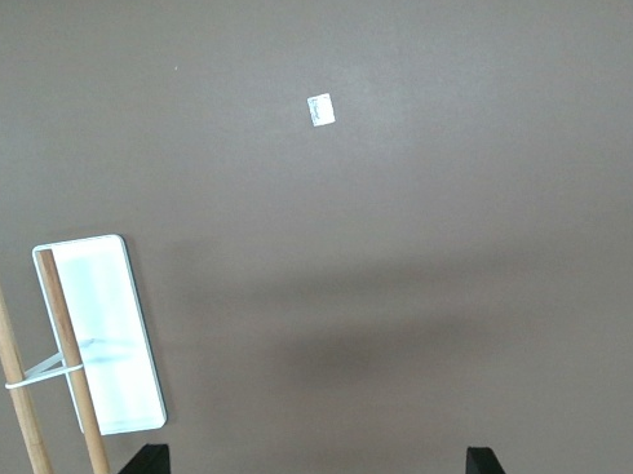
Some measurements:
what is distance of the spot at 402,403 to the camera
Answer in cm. 58.0cm or so.
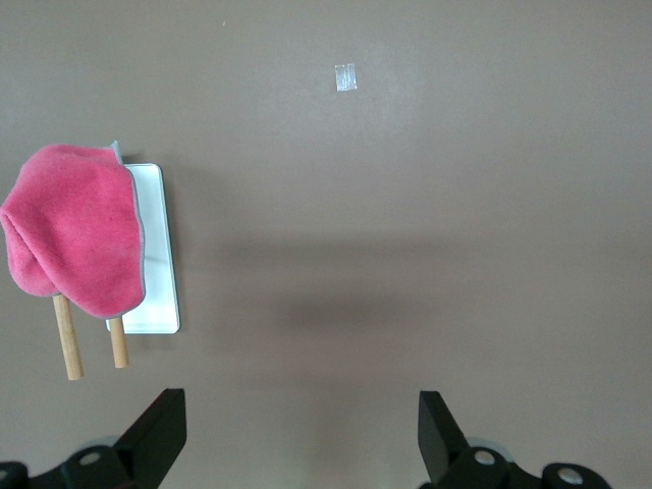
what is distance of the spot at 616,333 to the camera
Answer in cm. 53.8cm or so.
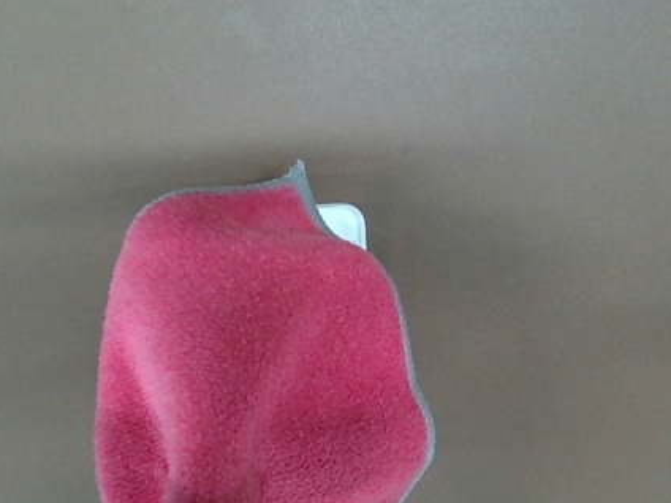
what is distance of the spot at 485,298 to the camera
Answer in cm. 32.9cm or so.
